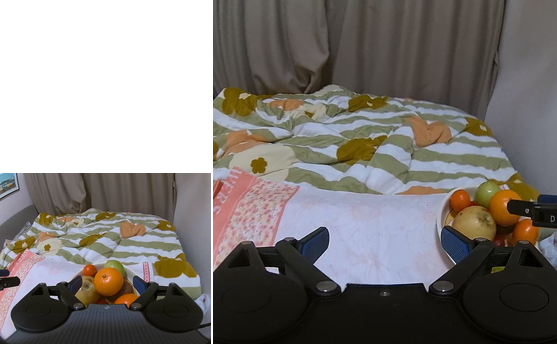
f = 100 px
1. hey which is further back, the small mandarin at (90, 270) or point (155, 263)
Point (155, 263)
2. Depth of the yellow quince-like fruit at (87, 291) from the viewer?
189 mm
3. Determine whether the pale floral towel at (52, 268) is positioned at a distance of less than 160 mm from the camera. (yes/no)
No
